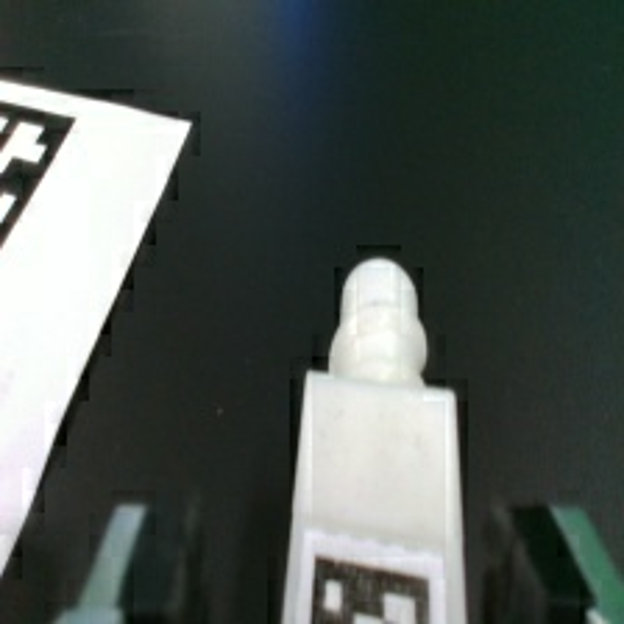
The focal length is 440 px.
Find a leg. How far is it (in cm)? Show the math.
Pixel: (374, 461)
Endpoints: (299, 441), (458, 441)
Span in pixels = 458 - 299 = 159 px
Actual span ≈ 3.0 cm
Depth = focal length * actual span / span in pixels = 440 * 3.0 / 159 = 8.3 cm
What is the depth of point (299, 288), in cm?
14.5
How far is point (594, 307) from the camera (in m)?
0.14
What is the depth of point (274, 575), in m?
0.11
